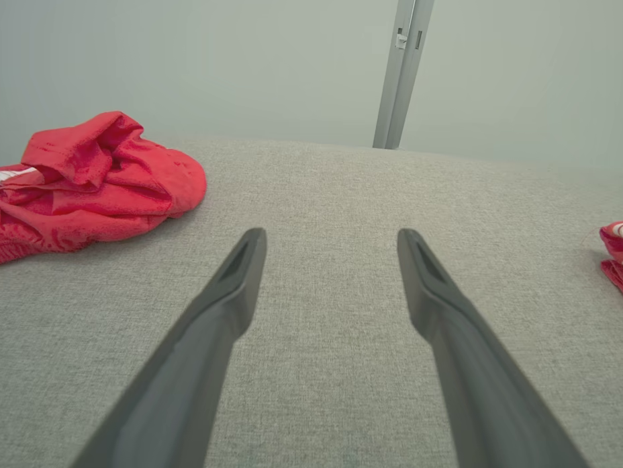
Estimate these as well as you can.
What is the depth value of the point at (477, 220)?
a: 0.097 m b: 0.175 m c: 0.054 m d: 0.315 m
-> d
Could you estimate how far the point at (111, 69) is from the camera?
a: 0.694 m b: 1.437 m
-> a
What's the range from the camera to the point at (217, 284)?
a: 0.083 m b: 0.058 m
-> a
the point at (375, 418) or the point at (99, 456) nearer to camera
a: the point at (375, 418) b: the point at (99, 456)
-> b
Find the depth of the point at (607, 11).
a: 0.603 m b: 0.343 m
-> a
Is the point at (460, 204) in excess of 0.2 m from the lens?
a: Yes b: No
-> a
